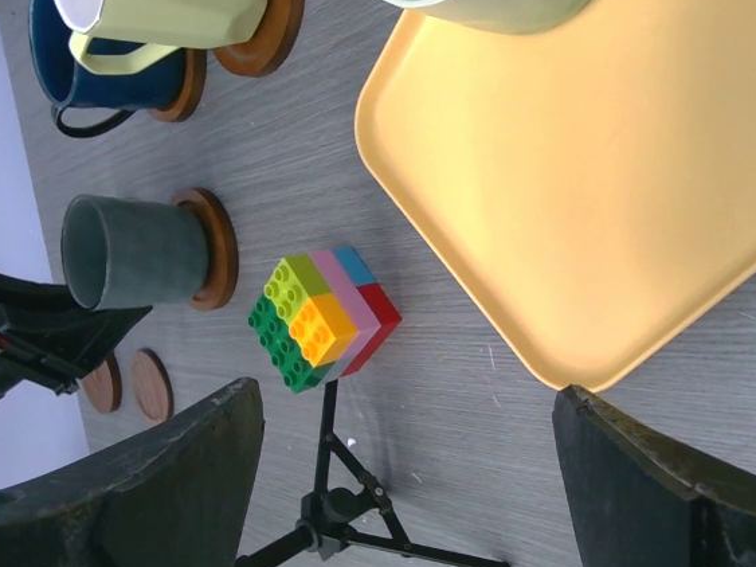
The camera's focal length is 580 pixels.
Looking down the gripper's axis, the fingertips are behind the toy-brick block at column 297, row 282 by 16.2 centimetres.
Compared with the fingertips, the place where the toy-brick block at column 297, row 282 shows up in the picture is higher.
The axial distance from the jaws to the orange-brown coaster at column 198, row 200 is 31.5 centimetres.
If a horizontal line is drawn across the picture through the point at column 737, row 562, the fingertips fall above it.
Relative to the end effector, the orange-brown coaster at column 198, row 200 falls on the left.
